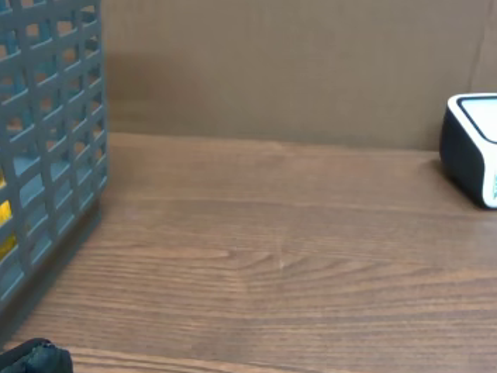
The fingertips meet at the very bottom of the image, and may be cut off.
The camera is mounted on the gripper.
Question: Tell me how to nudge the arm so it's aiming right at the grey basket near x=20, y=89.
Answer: 16.1 cm to the left, 1.3 cm up

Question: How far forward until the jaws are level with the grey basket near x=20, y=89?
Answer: Approximately 20.9 cm

